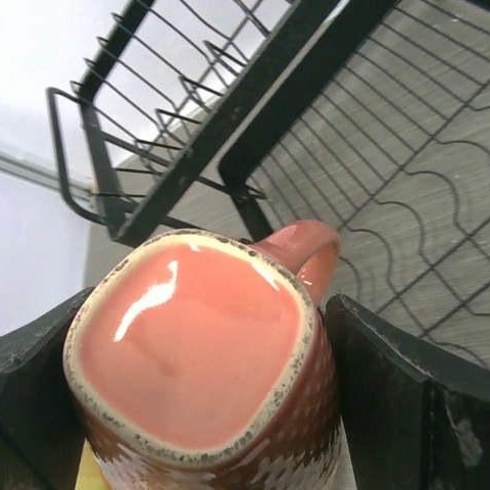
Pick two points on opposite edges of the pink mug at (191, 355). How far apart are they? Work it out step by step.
True size ≈ 5.6 cm
Endpoints: (64, 356), (331, 355)
Apparent size = sqrt((331 - 64)^2 + (356 - 355)^2) = 267 px
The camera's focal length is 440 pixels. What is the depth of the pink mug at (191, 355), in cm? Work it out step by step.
Distance from the camera = focal length * true size / apparent size = 440 * 5.6 / 267 = 9.2 cm
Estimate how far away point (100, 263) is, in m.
0.813
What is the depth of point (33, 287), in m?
0.862
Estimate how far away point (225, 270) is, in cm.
9.8
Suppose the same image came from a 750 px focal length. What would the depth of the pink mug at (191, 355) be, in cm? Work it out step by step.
Distance from the camera = focal length * true size / apparent size = 750 * 5.6 / 267 = 15.7 cm
